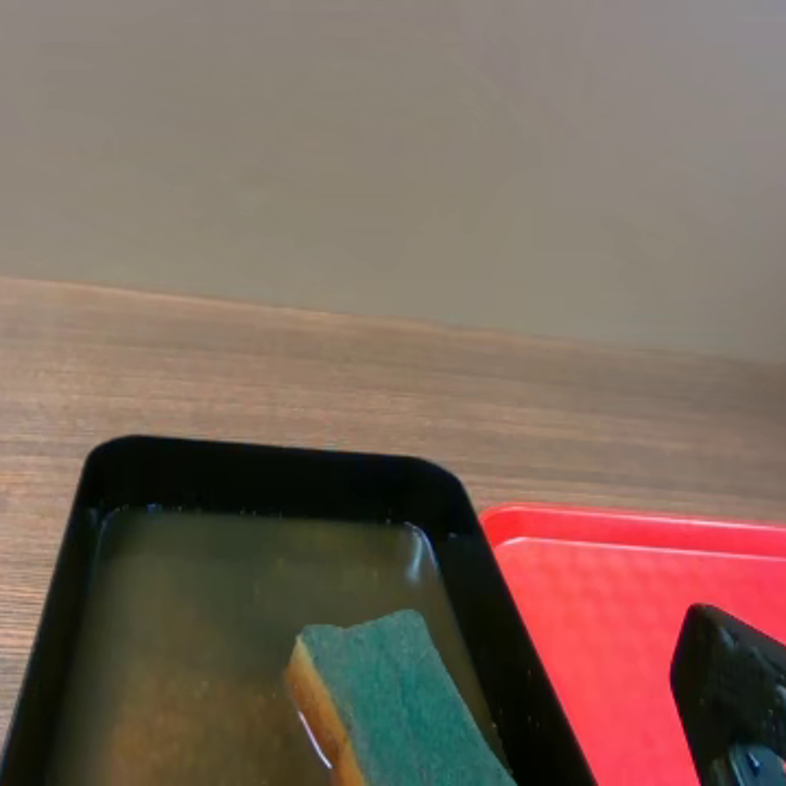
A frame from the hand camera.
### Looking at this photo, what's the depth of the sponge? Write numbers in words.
Twenty-five centimetres

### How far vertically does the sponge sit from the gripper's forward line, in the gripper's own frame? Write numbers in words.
Down fourteen centimetres

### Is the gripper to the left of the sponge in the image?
Yes

